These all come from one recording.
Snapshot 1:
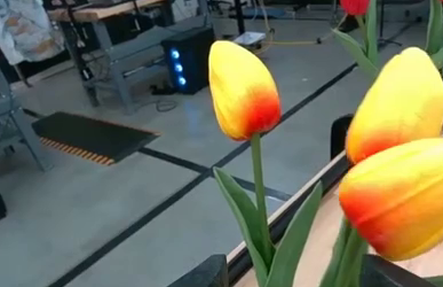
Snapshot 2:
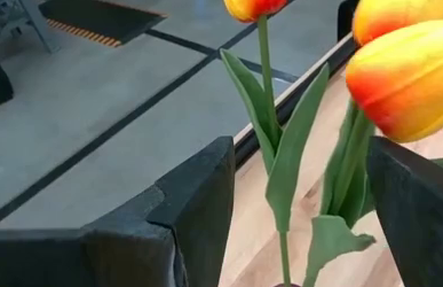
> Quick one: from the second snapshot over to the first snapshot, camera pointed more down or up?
up
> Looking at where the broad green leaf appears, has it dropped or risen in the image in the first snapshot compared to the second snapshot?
dropped
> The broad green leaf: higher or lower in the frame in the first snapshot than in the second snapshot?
lower
